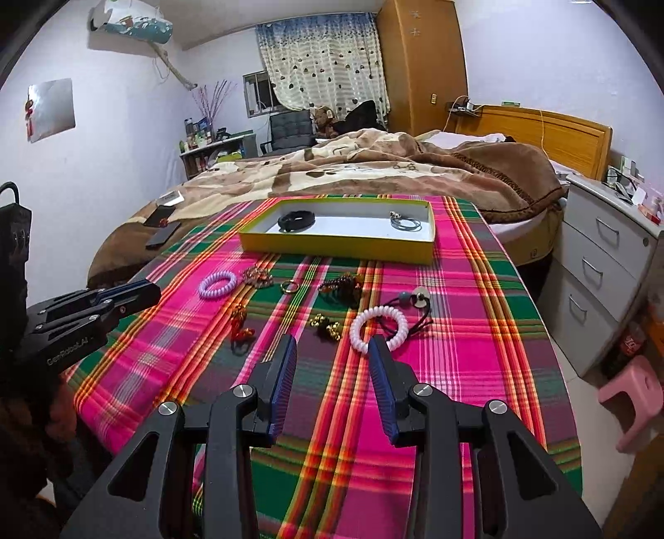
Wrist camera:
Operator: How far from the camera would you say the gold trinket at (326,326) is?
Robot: approx. 23.0 centimetres
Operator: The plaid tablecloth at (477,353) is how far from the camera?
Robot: approx. 18.9 centimetres
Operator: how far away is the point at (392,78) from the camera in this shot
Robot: approx. 184.4 centimetres
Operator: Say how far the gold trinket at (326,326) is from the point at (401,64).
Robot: approx. 235.8 centimetres
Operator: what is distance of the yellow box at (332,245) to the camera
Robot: approx. 33.1 centimetres
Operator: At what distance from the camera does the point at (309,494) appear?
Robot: approx. 11.5 centimetres
